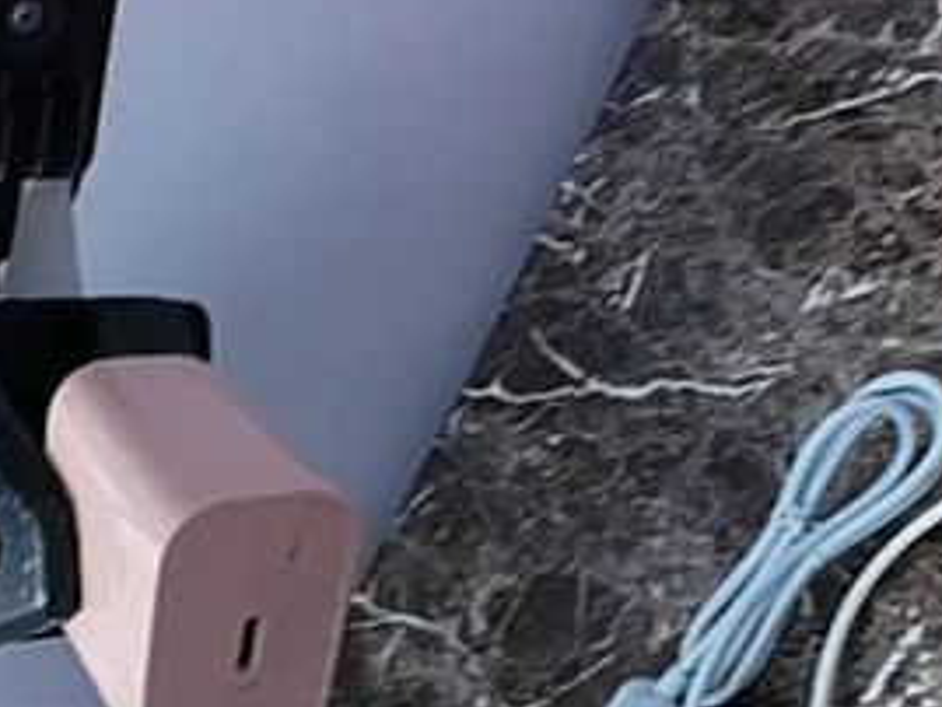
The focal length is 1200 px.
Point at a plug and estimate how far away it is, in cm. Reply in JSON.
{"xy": [194, 572], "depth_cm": 13.7}
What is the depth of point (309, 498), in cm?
14.0
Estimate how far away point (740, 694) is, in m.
0.512
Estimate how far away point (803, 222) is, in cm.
59.8
